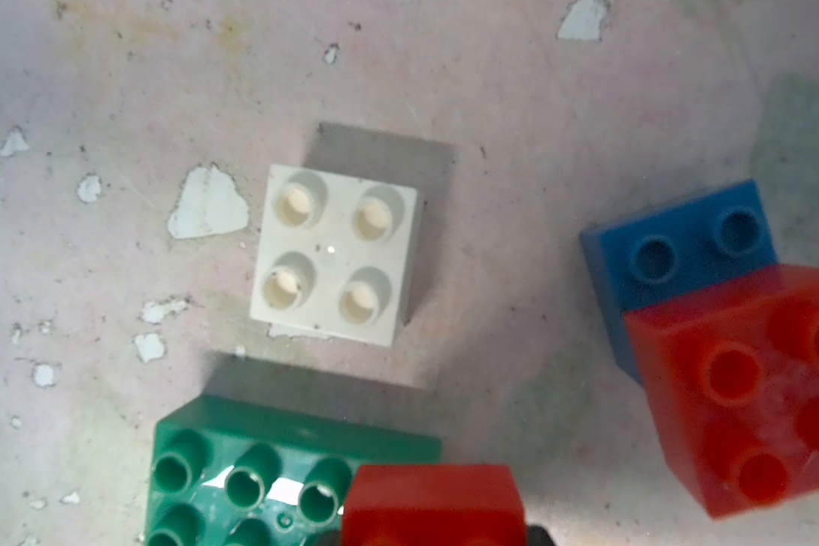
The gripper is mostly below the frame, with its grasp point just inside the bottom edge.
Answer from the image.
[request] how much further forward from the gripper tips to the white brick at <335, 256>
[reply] It's 3.4 centimetres.
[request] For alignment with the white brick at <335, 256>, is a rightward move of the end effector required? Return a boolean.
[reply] false
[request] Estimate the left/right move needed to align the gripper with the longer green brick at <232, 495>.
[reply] Roughly 4.1 centimetres left for the longer green brick at <232, 495>.
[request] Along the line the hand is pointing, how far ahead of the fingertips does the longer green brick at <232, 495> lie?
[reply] 1.5 centimetres from the fingertips.
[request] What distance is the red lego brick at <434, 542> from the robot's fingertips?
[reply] About 1.3 centimetres straight-line.
